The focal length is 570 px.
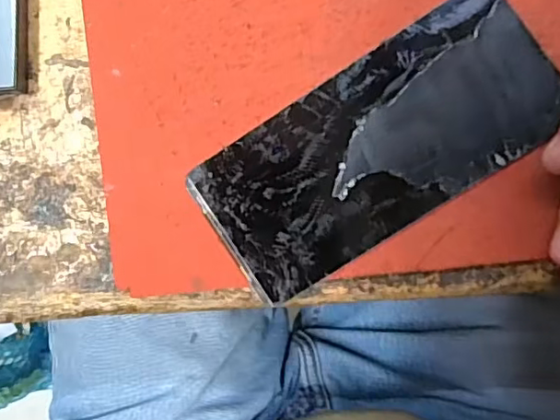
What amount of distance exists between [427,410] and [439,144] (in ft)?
0.831

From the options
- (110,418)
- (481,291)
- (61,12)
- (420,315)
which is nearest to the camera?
(61,12)

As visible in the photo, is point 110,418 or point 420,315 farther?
point 420,315

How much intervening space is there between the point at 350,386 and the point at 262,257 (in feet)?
0.765

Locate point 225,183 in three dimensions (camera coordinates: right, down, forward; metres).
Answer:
(-0.026, -0.012, 0.250)

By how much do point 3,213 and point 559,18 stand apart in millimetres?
256

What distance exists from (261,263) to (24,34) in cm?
15.1

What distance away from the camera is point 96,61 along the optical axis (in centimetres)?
24.1

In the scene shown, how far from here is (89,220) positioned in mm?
252

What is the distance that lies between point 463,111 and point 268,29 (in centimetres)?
9.0

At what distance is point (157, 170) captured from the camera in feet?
0.813

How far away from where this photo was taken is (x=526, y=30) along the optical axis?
0.258 m

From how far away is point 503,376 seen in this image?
1.448ft

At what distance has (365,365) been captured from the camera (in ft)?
1.487

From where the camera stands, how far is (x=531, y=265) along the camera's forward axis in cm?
27.5

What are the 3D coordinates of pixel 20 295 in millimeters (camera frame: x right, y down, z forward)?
(-123, 41, 252)

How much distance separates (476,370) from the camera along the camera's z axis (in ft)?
1.450

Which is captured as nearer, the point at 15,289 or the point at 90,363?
the point at 15,289

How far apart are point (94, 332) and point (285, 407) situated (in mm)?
152

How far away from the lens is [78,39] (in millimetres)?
245

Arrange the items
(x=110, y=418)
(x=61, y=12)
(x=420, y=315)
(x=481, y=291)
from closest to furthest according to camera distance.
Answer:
(x=61, y=12) < (x=481, y=291) < (x=110, y=418) < (x=420, y=315)

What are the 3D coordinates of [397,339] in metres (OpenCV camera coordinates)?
(0.082, 0.095, 0.461)

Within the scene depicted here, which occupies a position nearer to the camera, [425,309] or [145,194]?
[145,194]
